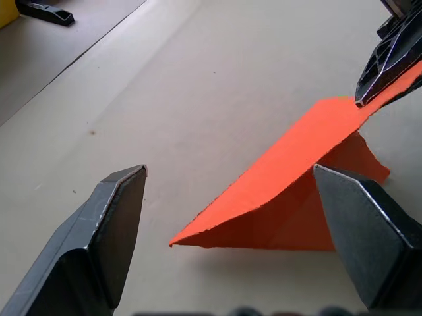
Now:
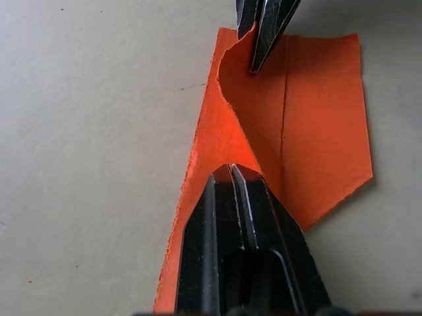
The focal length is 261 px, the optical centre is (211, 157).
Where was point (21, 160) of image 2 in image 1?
[178, 163]
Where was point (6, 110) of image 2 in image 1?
[173, 129]
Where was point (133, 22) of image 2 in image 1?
[260, 100]
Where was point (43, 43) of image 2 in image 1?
[201, 93]
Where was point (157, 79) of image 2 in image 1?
[270, 143]
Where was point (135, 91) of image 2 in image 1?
[255, 145]
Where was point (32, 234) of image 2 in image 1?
[180, 211]
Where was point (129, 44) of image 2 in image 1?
[255, 113]
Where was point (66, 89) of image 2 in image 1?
[212, 128]
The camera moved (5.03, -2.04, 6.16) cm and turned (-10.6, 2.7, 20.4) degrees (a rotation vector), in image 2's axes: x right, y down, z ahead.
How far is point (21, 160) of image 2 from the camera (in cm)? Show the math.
Match in image 1: (178, 163)
Lens distortion: small
With the camera's turn undone = (178, 163) rotated by (10.6, -2.7, -20.4) degrees = (161, 129)
Shift in x = 161 − 21 = 140 px
Pixels from centre = 161 − 211 = -50 px
Depth = (focal length × move right − pixels from centre × move ahead) ÷ shift = (261 × 5.03 − (-50) × 6.16) ÷ 140 = (1312.83 − (-308)) ÷ 140 = 1620.83 ÷ 140 = 11.6 cm
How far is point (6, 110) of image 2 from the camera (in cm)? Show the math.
Match in image 1: (173, 129)
Lens distortion: small
With the camera's turn undone = (173, 129) rotated by (10.6, -2.7, -20.4) degrees = (143, 97)
Shift in x = 143 − 6 = 137 px
Pixels from centre = 143 − 211 = -68 px
Depth = (focal length × move right − pixels from centre × move ahead) ÷ shift = (261 × 5.03 − (-68) × 6.16) ÷ 137 = (1312.83 − (-418.88)) ÷ 137 = 1731.71 ÷ 137 = 12.6 cm
